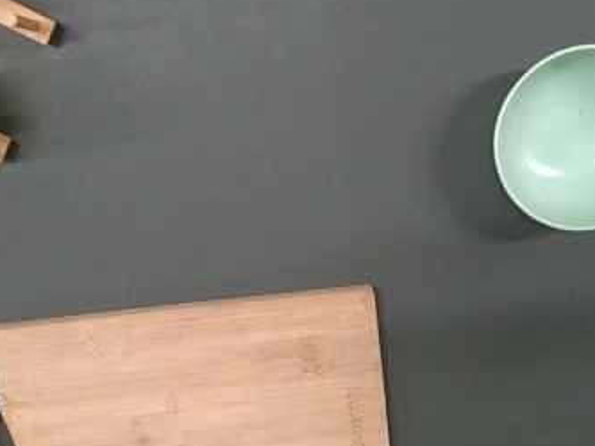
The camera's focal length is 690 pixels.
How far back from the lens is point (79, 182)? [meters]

0.57 m

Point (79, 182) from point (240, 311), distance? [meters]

0.17 m

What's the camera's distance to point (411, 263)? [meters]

0.58 m

